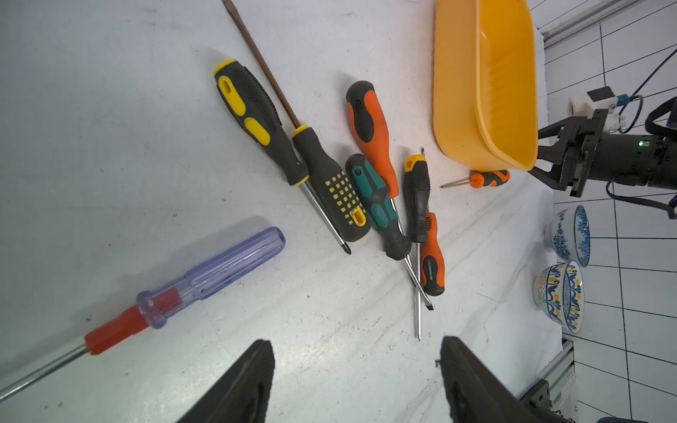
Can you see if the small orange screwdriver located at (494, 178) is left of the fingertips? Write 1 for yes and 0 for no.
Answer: 0
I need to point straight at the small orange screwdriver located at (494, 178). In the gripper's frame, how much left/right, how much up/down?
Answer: Right: 213mm; down: 27mm
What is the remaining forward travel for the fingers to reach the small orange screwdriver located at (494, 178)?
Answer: About 264mm
